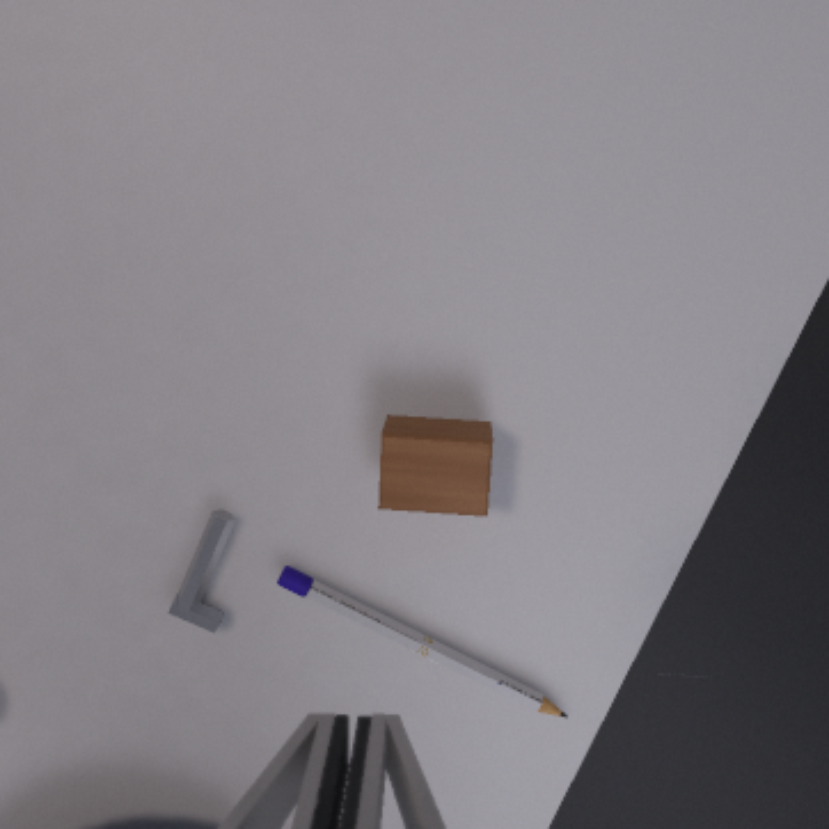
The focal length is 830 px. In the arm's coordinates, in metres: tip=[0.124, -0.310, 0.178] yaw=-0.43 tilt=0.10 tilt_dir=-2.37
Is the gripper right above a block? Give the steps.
Block: at (436, 466)
Spot straight below the gripper: (426, 375)
Error right in the picture ≈ 0.006 m
Error up in the picture ≈ -0.027 m
Picture right, in the arm's axes = (cos(yaw), sin(yaw)) = (cos(-0.43), sin(-0.43)) = (0.909, -0.417)
Picture up, in the arm's axes = (-sin(yaw), cos(yaw)) = (0.417, 0.909)
Move = error right × picture right + error up × picture up = 0.006 × (0.909, -0.417) + (-0.027) × (0.417, 0.909) = (-0.006, -0.027) m
Target = tip + move = (0.124, -0.310) + (-0.006, -0.027) = (0.118, -0.337) m
Length of the move = √((-0.006)² + (-0.027)²) = 0.028 m
Lined up (within 0.02 m)? 0.028 ≥ 0.02, so no
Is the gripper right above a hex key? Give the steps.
Hex key: at (202, 575)
Spot straight below the gripper: (426, 375)
Error right in the picture ≈ -0.086 m
Error up in the picture ≈ -0.080 m
Picture right, in the arm's axes = (cos(yaw), sin(yaw)) = (cos(-0.43), sin(-0.43)) = (0.909, -0.417)
Picture up, in the arm's axes = (-sin(yaw), cos(yaw)) = (0.417, 0.909)
Move = error right × picture right + error up × picture up = -0.086 × (0.909, -0.417) + (-0.080) × (0.417, 0.909) = (-0.112, -0.037) m
Target = tip + move = (0.124, -0.310) + (-0.112, -0.037) = (0.012, -0.347) m
Length of the move = √((-0.112)² + (-0.037)²) = 0.118 m
Lined up (within 0.02 m)? 0.118 ≥ 0.02, so no
